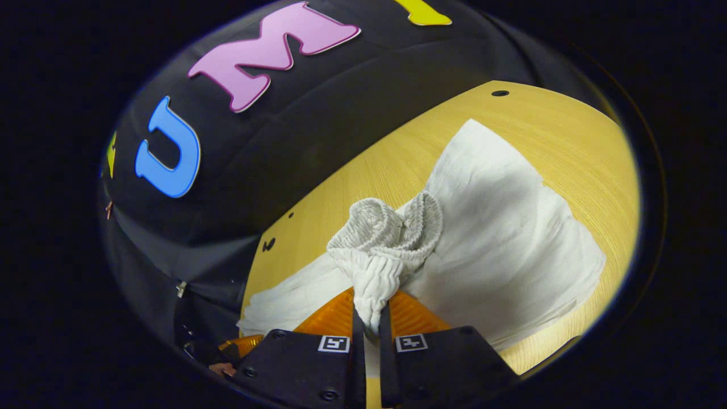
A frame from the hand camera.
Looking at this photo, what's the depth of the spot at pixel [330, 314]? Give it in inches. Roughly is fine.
4 in.
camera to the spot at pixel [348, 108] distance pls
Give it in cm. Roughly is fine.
42 cm.
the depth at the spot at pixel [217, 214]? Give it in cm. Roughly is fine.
57 cm.
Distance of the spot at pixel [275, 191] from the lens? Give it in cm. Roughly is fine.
58 cm.
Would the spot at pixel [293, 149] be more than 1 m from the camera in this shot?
No.
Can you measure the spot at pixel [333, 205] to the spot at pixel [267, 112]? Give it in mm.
335 mm.
